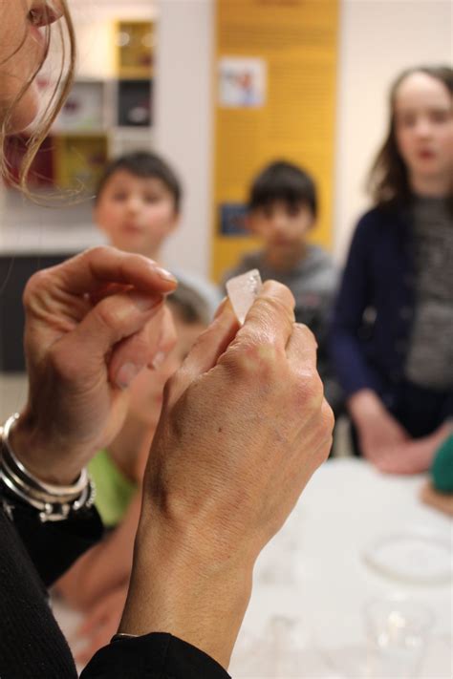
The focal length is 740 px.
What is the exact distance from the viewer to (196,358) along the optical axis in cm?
57

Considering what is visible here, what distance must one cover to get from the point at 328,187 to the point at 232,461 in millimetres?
2987

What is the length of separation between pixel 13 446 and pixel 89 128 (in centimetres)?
425

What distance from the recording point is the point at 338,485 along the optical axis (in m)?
1.39

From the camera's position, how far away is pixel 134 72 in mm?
4512

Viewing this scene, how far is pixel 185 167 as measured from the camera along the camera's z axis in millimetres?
3322

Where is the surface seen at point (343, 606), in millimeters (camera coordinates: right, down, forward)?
(151, 346, 956)

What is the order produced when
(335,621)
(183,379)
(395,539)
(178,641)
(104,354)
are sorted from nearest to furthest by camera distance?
(178,641)
(183,379)
(104,354)
(335,621)
(395,539)

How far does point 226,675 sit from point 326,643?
46 cm

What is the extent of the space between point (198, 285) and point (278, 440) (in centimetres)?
115

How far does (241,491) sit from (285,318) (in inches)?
5.7

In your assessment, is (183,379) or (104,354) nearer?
(183,379)

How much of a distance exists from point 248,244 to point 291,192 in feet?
2.86

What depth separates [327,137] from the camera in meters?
3.32

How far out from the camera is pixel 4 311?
3.95 m

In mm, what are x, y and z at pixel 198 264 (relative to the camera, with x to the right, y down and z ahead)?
(-129, -346, 3387)

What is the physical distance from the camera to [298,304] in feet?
8.05

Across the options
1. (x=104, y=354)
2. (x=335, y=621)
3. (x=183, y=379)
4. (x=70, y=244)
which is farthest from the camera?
(x=70, y=244)

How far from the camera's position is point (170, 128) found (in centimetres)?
330

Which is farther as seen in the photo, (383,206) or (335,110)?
(335,110)

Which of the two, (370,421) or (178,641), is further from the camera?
(370,421)

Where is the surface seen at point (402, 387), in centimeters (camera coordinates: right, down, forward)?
(45, 12, 190)

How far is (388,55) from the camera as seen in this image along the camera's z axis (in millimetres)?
3230
